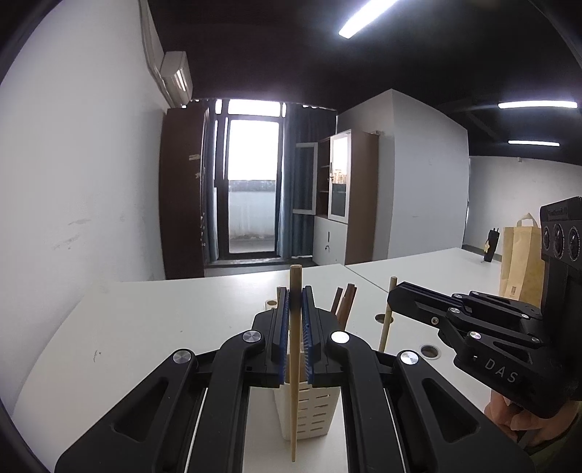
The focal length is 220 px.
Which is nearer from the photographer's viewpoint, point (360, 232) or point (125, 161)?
point (125, 161)

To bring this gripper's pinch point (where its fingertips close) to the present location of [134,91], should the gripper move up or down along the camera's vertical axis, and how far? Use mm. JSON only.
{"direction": "up", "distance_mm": 1002}

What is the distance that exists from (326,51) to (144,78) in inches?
78.20

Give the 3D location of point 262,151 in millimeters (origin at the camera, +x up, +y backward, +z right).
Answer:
(1315, -3115, -475)

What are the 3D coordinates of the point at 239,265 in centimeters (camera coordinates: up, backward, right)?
(-35.6, -306.0, -78.0)

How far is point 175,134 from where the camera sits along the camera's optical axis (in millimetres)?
1758

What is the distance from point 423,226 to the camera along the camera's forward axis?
2397 millimetres

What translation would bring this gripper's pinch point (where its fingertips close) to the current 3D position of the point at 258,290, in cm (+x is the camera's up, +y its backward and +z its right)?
(-14.4, -63.6, -12.9)

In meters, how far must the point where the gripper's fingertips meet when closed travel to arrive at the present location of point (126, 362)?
0.49

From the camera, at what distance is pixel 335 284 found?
82.7 centimetres

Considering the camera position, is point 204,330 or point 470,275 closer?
point 204,330

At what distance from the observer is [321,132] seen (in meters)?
3.08

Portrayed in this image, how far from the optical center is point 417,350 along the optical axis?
1.420 ft

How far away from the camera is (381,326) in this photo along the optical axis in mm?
550

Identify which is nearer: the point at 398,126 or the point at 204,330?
the point at 204,330

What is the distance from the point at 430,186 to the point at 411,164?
1.373 feet

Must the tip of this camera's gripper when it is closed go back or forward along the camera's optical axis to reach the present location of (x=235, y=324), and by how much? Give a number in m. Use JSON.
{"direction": "forward", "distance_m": 0.423}

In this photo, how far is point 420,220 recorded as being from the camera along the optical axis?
236.0 centimetres

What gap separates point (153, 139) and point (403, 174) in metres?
2.51

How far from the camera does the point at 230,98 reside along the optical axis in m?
2.59

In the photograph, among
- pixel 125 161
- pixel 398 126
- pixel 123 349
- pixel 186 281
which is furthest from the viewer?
pixel 398 126

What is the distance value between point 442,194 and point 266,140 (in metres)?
2.60

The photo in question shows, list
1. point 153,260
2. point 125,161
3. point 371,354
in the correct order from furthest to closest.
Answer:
point 153,260
point 125,161
point 371,354

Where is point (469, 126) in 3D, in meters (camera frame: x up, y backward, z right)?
(1.950, -2.580, 2.998)

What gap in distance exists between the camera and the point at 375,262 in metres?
1.07

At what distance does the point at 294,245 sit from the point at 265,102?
7.405 ft

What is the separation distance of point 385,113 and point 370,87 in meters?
0.81
